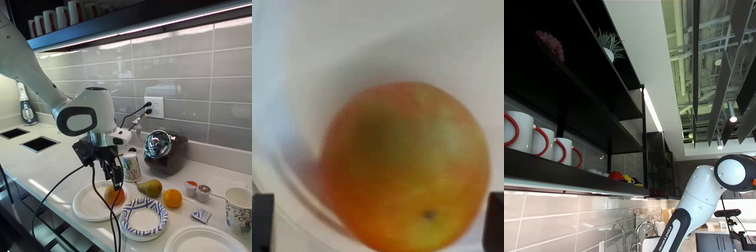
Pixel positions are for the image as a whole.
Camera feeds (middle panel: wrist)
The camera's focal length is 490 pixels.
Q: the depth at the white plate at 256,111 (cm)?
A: Estimated at 23 cm.
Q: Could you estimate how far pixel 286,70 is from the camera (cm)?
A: Approximately 24 cm.
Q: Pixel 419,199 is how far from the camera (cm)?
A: The camera is 20 cm from pixel 419,199.
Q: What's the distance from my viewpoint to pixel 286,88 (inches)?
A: It's 9 in away.
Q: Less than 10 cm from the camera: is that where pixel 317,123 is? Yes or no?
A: no
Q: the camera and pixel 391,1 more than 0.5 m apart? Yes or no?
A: no
